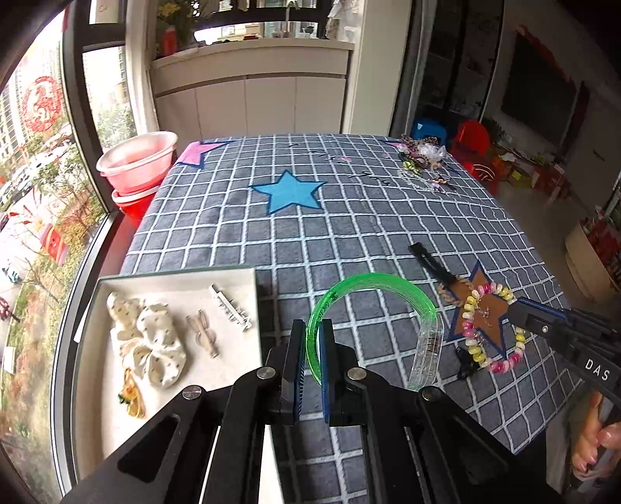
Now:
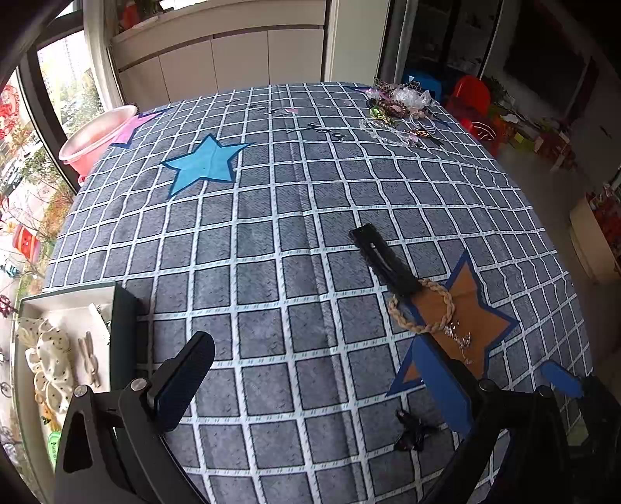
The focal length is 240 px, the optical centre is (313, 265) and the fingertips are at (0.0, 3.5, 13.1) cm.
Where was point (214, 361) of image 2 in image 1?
[336, 323]
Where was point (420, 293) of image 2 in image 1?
[454, 283]
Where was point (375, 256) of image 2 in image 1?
[426, 262]
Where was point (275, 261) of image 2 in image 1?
[366, 262]
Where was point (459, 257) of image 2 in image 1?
[474, 264]
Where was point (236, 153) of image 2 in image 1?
[316, 189]
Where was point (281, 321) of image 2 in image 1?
[378, 297]
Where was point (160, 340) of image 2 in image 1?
[287, 314]
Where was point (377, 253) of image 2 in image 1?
[426, 260]
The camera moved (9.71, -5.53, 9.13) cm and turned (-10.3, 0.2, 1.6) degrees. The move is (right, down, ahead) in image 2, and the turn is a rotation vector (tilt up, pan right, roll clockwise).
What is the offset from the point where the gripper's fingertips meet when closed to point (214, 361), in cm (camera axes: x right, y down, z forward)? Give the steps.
Same point in image 1: (336, 323)
Lens distortion: too large to triangulate
Estimated depth: about 15.6 cm
Right of the camera: about -7.3 cm
Down from the camera: about 7.1 cm
Offset = (right, down, depth) - fingertips = (-7.3, 7.1, 15.6) - (0.0, 3.5, 13.1) = (-7.3, 3.6, 2.5) cm
Is that point where the fingertips would close? no
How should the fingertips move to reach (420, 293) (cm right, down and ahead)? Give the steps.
Same point in image 1: (454, 283)
Lens distortion: significant, but it mostly cancels in the depth
With the camera's turn undone = (454, 283) rotated by (10.3, -0.2, -1.6) degrees = (453, 236)
Parallax in y = 236 - 293 = -57 px
Pixels from centre = 236 - 265 = -29 px
Depth = (focal length * move down - pixels from centre * move ahead) / parallax = (240 * (-5.53) - (-29) * 9.13) / (-57) = (-1327.2 - (-264.77)) / (-57) = -1062.43 / (-57) = 18.6 cm
Right of the camera: about 9.0 cm
Down from the camera: about 2.4 cm
Offset = (right, down, depth) - fingertips = (9.0, 2.4, 18.6) - (0.0, 3.5, 13.1) = (9.0, -1.1, 5.5) cm
Is that point where the fingertips would close? no
